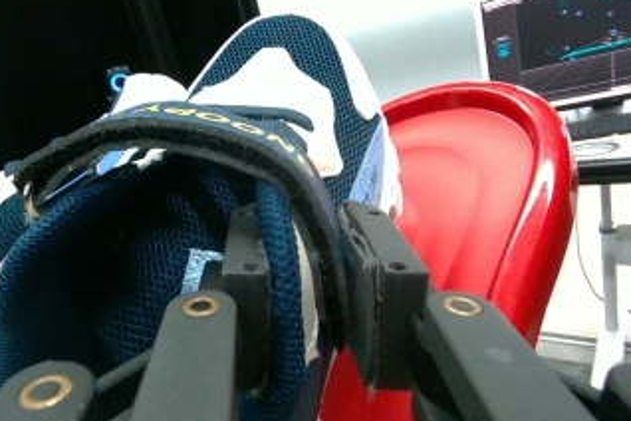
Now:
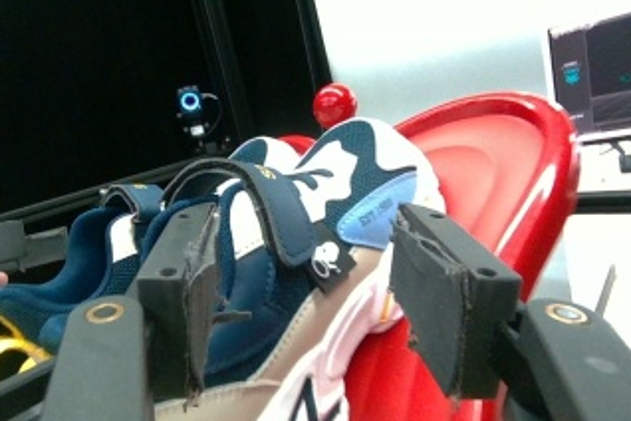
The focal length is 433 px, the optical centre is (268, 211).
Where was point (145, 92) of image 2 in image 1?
[70, 74]
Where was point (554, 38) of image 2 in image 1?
[487, 12]
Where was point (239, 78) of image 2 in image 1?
[173, 57]
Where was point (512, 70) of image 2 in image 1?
[449, 45]
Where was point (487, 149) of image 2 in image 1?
[465, 150]
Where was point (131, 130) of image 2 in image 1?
[57, 117]
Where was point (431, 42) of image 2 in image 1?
[370, 17]
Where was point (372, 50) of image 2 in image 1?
hidden
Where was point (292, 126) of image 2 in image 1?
hidden
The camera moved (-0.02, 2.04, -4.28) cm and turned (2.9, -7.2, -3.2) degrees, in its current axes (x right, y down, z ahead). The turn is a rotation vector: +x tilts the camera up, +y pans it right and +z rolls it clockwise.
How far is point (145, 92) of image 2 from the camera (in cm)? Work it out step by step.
In image 1: (70, 74)
Lens distortion: small
With the camera's turn undone = (70, 74) rotated by (-2.9, 7.2, 3.2) degrees = (142, 95)
Shift in x = 142 - 145 = -3 px, too small to triangulate
Depth by eye: about 129.7 cm
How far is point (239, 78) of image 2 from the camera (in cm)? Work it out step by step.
In image 1: (173, 57)
Lens distortion: small
With the camera's turn undone = (173, 57) rotated by (-2.9, 7.2, 3.2) degrees = (238, 80)
Shift in y = 80 - 78 = 2 px, too small to triangulate
Depth by eye: about 149.0 cm
